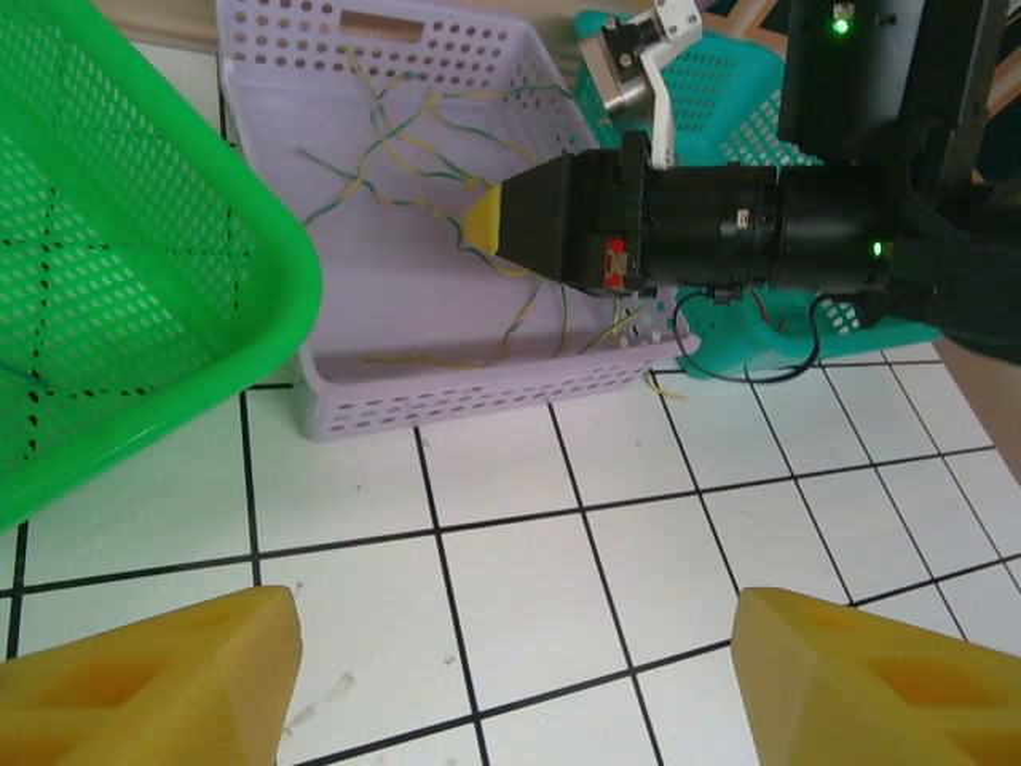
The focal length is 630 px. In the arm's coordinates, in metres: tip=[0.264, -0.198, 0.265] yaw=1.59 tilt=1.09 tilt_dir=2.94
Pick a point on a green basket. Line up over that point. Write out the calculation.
Green basket: pixel (161, 283)
Spot straight below the gripper: (295, 738)
Error right in the image ~ -0.122 m
Error up in the image ~ 0.230 m
Image right, in the arm's axes = (cos(yaw), sin(yaw)) = (cos(1.59), sin(1.59)) = (-0.019, 1.000)
Image up, in the arm's axes = (-sin(yaw), cos(yaw)) = (-1.000, -0.019)
Move = error right * image right + error up * image up = -0.122 * (-0.019, 1.000) + 0.230 * (-1.000, -0.019) = (-0.228, -0.126) m
Target = tip + move = (0.264, -0.198) + (-0.228, -0.126) = (0.036, -0.324) m
Distance to move = sqrt((-0.228)**2 + (-0.126)**2) = 0.260 m
Lined up before moving (within 0.02 m)? 0.260 >= 0.02, so no
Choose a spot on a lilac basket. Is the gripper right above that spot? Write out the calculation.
Lilac basket: pixel (406, 296)
Spot straight below the gripper: (295, 738)
Error right in the image ~ 0.024 m
Error up in the image ~ 0.272 m
Image right, in the arm's axes = (cos(yaw), sin(yaw)) = (cos(1.59), sin(1.59)) = (-0.019, 1.000)
Image up, in the arm's axes = (-sin(yaw), cos(yaw)) = (-1.000, -0.019)
Move = error right * image right + error up * image up = 0.024 * (-0.019, 1.000) + 0.272 * (-1.000, -0.019) = (-0.272, 0.019) m
Target = tip + move = (0.264, -0.198) + (-0.272, 0.019) = (-0.008, -0.179) m
Distance to move = sqrt((-0.272)**2 + 0.019**2) = 0.273 m
Lined up (within 0.02 m)? 0.273 >= 0.02, so no
